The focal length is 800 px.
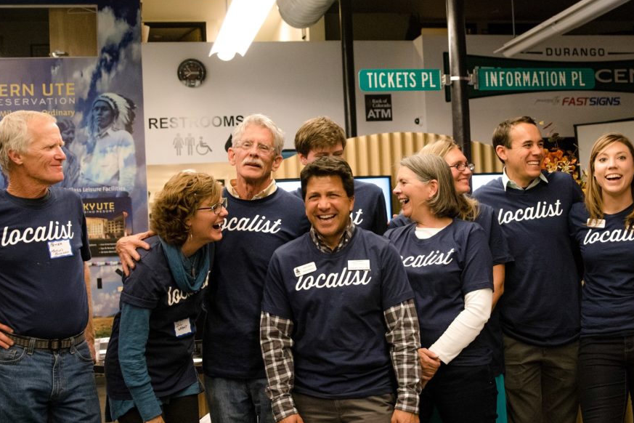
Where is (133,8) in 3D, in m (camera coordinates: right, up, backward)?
(-2.01, 2.22, -8.90)

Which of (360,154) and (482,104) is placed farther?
(482,104)

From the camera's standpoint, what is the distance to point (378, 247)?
8.45ft

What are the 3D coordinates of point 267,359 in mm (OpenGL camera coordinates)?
(-156, -470, -2541)

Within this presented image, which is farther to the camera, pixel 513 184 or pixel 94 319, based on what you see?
pixel 94 319

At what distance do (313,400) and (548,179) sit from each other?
1446 mm

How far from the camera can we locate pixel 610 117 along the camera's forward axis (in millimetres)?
9680

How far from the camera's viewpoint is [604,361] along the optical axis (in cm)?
294

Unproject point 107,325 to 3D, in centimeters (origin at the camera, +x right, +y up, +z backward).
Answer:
(-223, -121, -863)

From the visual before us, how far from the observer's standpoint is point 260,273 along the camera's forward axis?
275cm

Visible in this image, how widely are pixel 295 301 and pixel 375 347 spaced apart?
0.96ft

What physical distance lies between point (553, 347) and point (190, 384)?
140cm

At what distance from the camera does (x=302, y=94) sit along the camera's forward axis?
29.9 ft

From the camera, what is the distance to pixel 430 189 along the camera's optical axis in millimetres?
2883

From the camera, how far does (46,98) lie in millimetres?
8737

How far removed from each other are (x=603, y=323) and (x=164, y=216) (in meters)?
1.67

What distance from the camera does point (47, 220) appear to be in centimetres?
283

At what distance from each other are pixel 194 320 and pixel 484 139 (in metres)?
7.09

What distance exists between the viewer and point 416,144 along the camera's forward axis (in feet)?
21.4

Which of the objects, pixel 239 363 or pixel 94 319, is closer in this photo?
pixel 239 363

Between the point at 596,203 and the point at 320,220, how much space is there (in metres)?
1.23

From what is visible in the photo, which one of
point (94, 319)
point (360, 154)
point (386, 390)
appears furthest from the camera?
point (94, 319)

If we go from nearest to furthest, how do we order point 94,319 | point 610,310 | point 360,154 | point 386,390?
point 386,390
point 610,310
point 360,154
point 94,319
